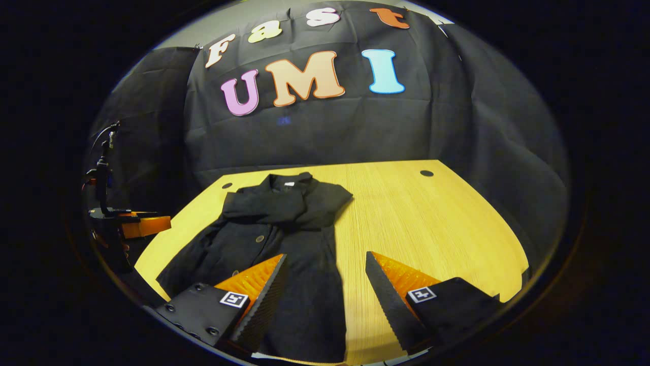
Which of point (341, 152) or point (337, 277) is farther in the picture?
point (341, 152)

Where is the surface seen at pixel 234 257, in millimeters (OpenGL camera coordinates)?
(-182, -140, -298)

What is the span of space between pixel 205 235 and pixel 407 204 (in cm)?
53.6

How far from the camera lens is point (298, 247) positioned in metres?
0.332

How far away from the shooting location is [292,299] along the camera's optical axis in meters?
0.217

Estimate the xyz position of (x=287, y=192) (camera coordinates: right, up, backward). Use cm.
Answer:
(-8.5, 1.8, -41.2)

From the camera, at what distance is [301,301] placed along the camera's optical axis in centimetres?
21.2

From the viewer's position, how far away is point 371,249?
0.978 feet

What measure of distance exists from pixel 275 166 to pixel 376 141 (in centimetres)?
57.0

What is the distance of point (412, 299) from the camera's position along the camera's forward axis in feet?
0.204

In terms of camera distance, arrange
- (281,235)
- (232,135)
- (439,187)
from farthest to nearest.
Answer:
(232,135)
(439,187)
(281,235)

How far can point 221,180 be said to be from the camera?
0.783 m

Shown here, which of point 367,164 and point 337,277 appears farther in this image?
point 367,164

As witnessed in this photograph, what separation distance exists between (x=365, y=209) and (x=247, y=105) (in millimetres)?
878

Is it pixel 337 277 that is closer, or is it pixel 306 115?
pixel 337 277

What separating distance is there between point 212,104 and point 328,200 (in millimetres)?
1074

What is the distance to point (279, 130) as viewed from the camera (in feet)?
2.611

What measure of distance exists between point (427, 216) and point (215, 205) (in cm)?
68.7

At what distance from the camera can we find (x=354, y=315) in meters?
0.180

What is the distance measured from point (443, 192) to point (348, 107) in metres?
0.562

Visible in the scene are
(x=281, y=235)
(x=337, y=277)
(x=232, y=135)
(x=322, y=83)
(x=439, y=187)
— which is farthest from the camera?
(x=232, y=135)

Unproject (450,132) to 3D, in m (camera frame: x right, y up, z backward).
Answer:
(0.606, 0.355, -0.553)

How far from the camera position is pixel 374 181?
54.3 cm
